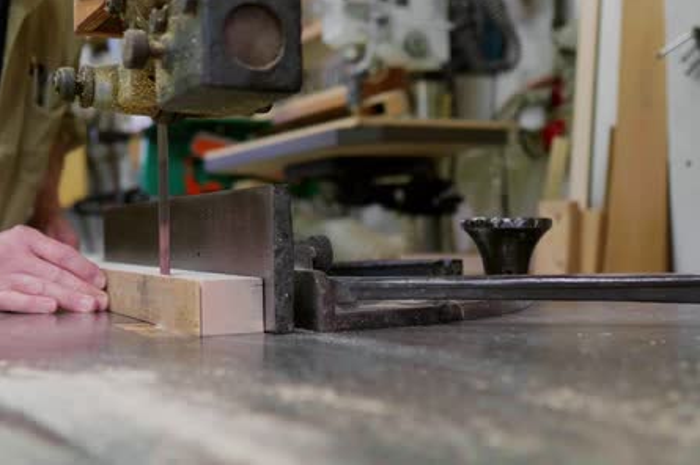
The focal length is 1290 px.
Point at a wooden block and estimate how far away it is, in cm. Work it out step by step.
Position in the image: (186, 299)
Edges: (107, 286), (263, 311)
Apparent size = sqrt((263 - 107)**2 + (311 - 286)**2) = 158 px
Actual size ~ 15.0 cm
Distance from the camera = focal length * actual size / apparent size = 1290 * 15.0 / 158 = 122.5 cm
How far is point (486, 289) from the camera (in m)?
1.205
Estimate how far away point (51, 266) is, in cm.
142.9
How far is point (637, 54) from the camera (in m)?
1.824
